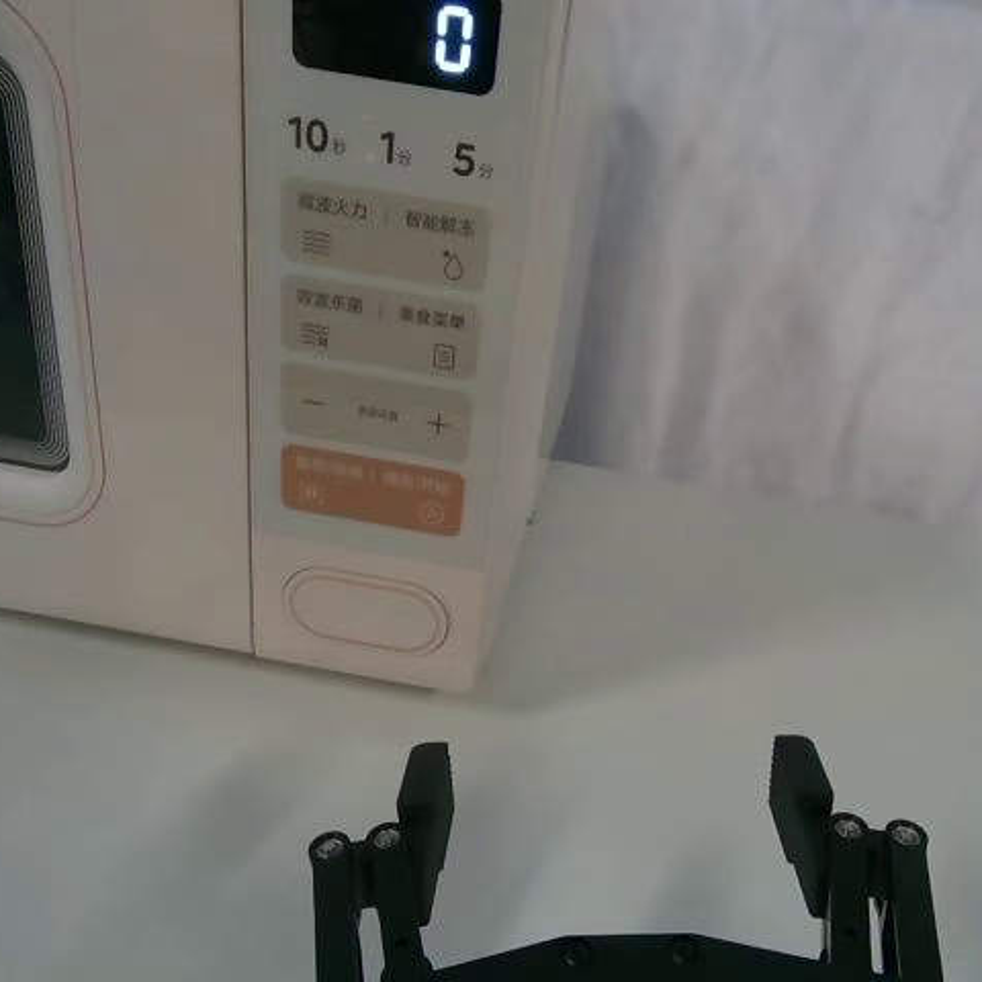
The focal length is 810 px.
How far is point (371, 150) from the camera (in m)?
0.211
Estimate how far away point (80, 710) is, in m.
0.266
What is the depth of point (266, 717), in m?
0.278
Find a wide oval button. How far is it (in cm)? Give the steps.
Location: (365, 614)
Endpoints: (285, 598), (447, 625)
Apparent size = sqrt((447 - 285)**2 + (625 - 598)**2) = 164 px
True size ~ 5.6 cm
Depth = focal length * true size / apparent size = 810 * 5.6 / 164 = 27.7 cm
